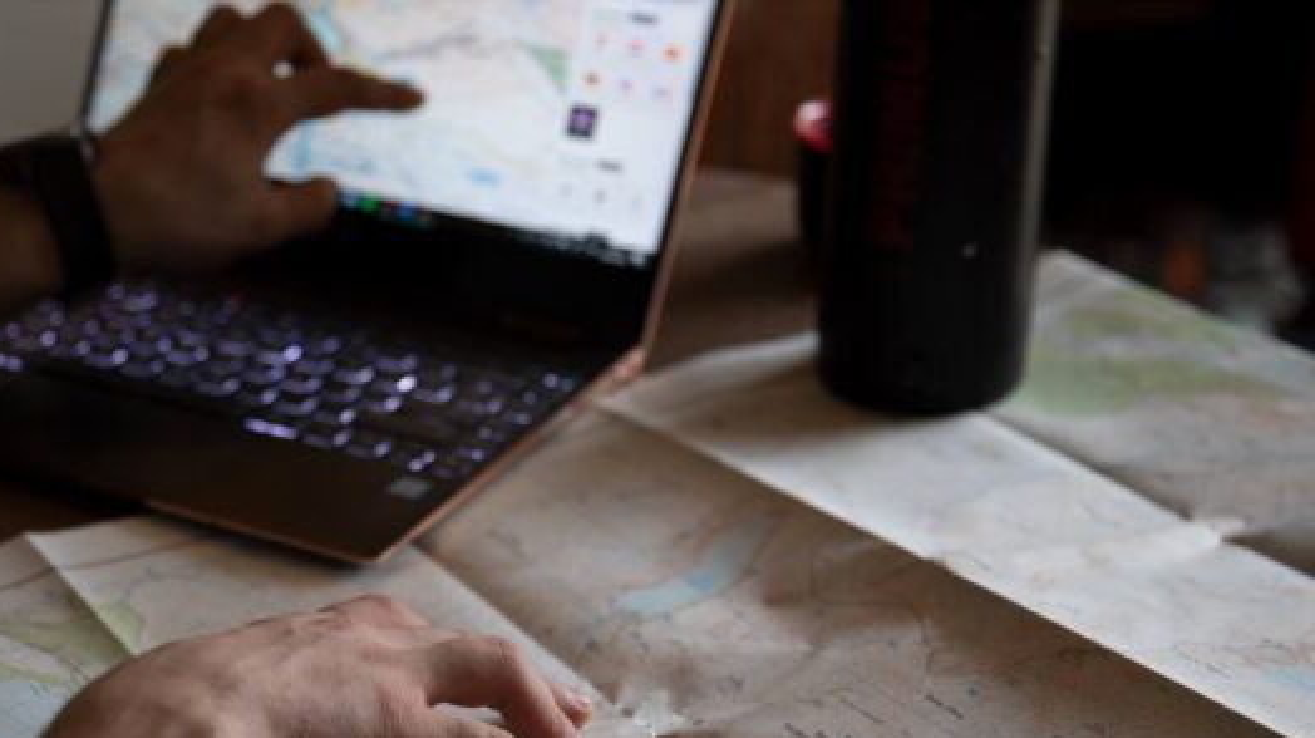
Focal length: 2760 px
Q1. Where along the depth axis is the laptop keyboard, counting from the camera? I need it in centimeters. Tell me briefly.
A1. I'd say 114.8 centimetres.

